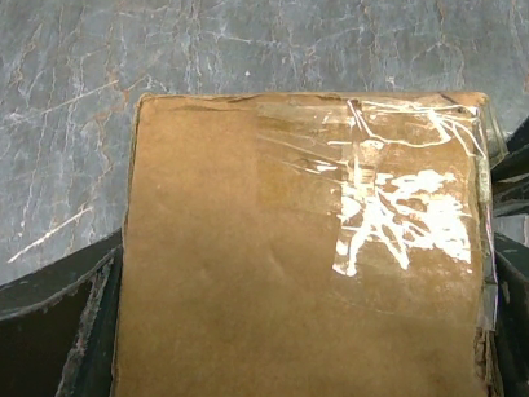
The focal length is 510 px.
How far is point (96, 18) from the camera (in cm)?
36.4
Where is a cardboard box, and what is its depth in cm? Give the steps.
Location: (307, 308)
Opposite edges: (123, 274), (493, 274)
Size in the image = 493 - 123 = 370 px
Physical size ~ 6.9 cm
Depth = focal length * physical size / size in the image = 510 * 6.9 / 370 = 9.5 cm
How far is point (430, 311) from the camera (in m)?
0.092
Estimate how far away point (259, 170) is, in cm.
9.5
